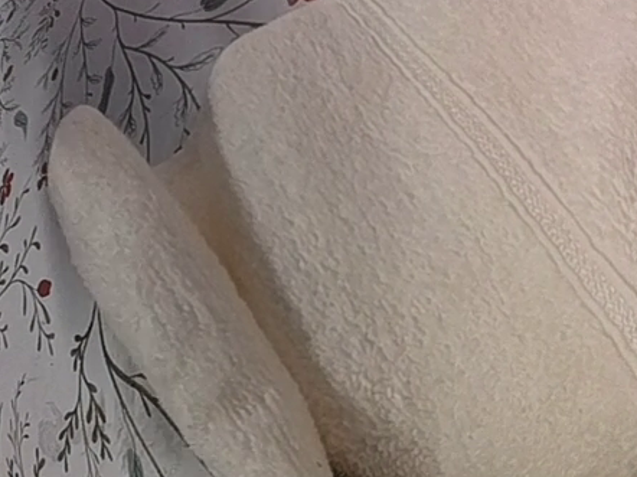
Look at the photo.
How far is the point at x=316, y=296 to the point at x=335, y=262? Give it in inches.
0.3 in

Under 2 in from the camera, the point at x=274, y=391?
nope

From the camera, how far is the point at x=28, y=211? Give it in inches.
7.9 in

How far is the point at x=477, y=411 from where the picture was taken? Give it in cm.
8.3 cm

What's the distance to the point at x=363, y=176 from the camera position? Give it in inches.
4.2 in

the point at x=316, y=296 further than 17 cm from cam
nope

